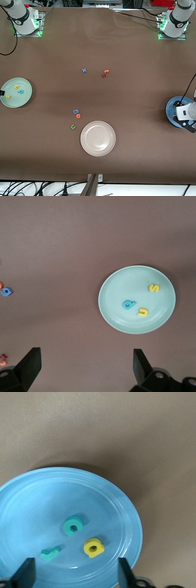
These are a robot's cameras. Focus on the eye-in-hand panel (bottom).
**Sideways distance, fingertips to the blue plate @ (16,506), in cm?**
left by 7.6cm

**The blue plate @ (16,506): still ahead of the fingertips after they advance 10cm in the direction they face? (yes/no)**
no

